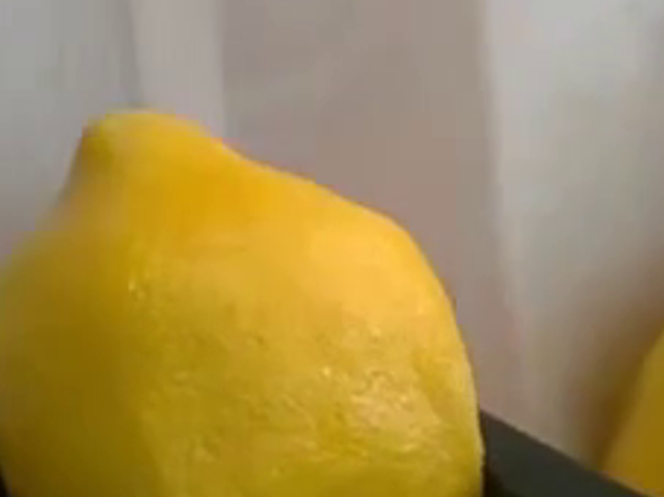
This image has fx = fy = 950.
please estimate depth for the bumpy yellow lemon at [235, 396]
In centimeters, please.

Estimated at 7.8 cm.

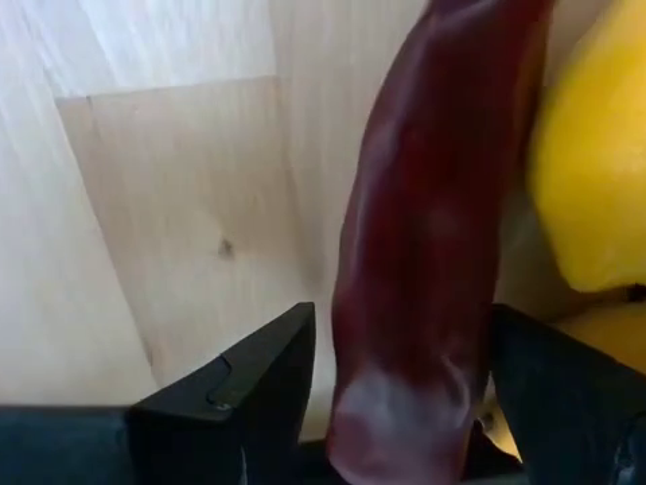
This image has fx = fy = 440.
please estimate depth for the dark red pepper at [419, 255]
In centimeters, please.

Estimated at 8.2 cm.

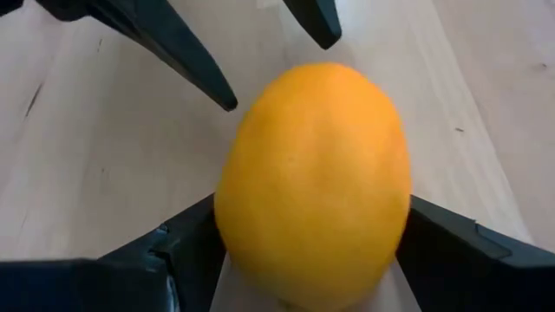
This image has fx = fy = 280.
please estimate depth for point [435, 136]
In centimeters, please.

Estimated at 11.6 cm.

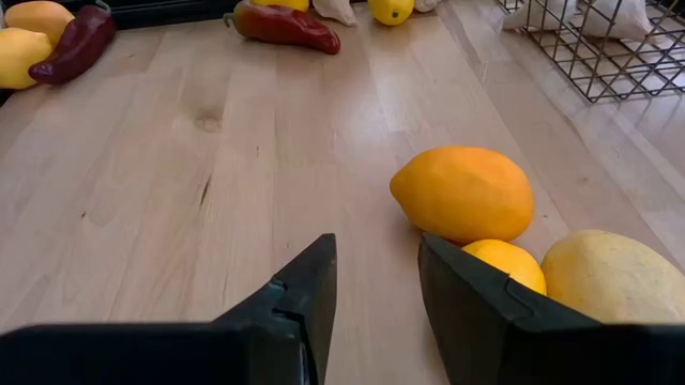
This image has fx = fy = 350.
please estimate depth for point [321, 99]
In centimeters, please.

Estimated at 31.8 cm.

